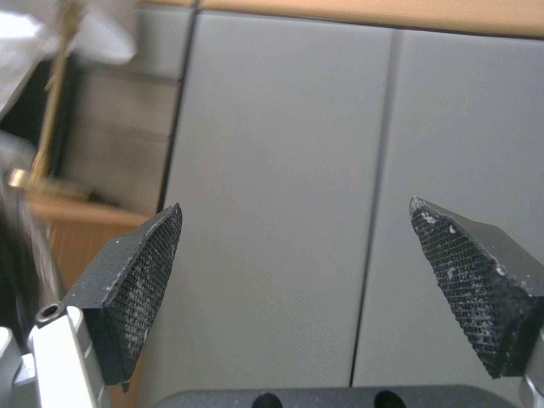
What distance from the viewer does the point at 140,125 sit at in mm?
767

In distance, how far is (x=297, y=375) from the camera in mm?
609

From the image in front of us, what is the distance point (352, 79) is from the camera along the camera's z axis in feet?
2.120

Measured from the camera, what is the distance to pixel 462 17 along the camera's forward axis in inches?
23.96

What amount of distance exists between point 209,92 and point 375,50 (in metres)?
0.414

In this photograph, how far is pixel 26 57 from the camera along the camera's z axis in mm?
743

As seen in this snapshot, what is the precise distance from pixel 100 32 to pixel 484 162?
0.954 metres

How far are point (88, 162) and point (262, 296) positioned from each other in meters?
0.590

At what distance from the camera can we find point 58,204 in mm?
513

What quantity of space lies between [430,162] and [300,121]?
0.960 ft

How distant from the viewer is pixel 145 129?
2.497 feet

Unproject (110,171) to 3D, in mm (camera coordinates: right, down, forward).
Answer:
(-461, -67, 778)

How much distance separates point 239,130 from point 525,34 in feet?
2.081

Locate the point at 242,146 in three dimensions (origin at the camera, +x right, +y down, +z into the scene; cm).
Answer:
(-7.8, -10.7, 69.1)

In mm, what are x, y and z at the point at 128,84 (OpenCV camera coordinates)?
(-416, -256, 789)

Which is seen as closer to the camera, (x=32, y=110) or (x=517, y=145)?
(x=517, y=145)

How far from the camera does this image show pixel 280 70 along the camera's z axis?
27.09 inches

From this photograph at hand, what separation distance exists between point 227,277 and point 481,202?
1.838ft

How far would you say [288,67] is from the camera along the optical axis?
684mm
